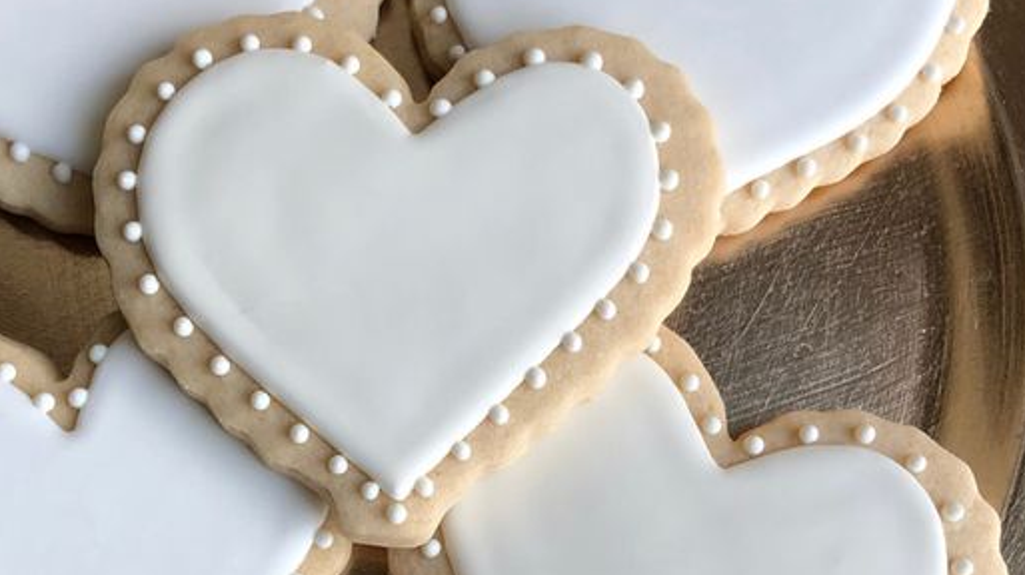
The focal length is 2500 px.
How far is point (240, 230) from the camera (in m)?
0.38
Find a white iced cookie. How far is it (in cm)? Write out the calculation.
Location: (402, 244)
Edges: (108, 262), (714, 226)
Size in the image = √((714 − 108)² + (262 − 226)²) = 607 px
Physical size ≈ 9.1 cm
Depth = focal length × physical size / size in the image = 2500 × 9.1 / 607 = 37.5 cm
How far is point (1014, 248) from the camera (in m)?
0.41
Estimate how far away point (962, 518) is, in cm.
38.3
